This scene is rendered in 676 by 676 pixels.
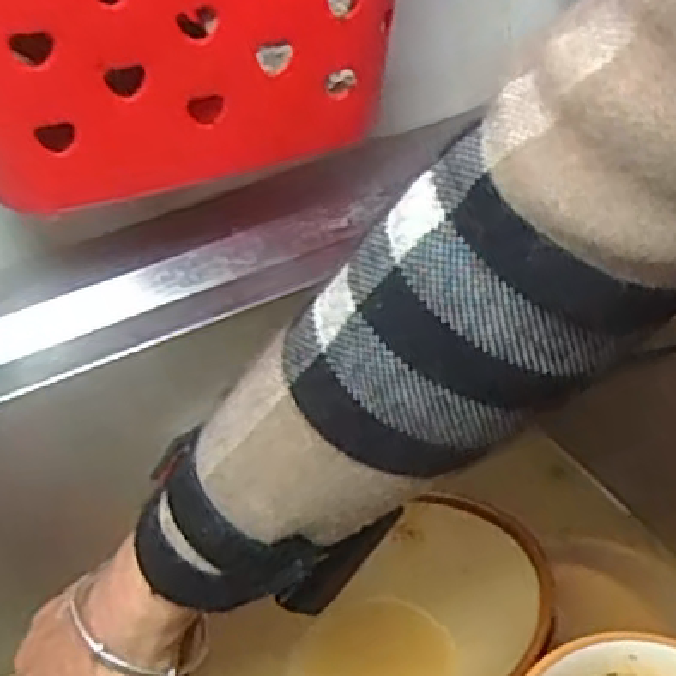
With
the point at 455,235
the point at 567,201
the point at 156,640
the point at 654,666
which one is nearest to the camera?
the point at 567,201

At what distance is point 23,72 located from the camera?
1.369 feet

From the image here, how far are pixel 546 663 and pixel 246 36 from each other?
0.339 metres

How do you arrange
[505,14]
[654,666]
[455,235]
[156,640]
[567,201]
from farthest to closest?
[505,14], [654,666], [156,640], [455,235], [567,201]

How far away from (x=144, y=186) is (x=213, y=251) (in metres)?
0.091

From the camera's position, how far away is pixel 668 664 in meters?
0.508

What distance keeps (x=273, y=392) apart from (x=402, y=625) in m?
0.299

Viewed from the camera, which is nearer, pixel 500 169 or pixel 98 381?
pixel 500 169

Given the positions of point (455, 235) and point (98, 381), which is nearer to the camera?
point (455, 235)

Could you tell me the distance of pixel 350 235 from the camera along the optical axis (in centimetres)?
57.6

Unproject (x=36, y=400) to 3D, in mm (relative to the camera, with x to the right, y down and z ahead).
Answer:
(-153, 32, 517)

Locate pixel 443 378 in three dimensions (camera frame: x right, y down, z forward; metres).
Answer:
(0.035, 0.013, 0.314)

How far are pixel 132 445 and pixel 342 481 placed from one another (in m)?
0.253

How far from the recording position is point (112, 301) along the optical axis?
550 millimetres

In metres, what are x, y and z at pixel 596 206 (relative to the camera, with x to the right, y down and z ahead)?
(0.073, -0.037, 0.262)

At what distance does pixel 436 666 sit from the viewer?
1.899ft

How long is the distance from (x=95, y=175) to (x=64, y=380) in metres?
0.113

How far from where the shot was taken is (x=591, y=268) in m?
0.278

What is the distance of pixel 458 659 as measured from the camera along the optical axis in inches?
22.81

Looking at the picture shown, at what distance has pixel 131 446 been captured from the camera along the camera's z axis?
57.1cm

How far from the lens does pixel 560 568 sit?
1.974ft

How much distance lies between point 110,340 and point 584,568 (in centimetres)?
32.1

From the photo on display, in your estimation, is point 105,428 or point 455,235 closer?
point 455,235
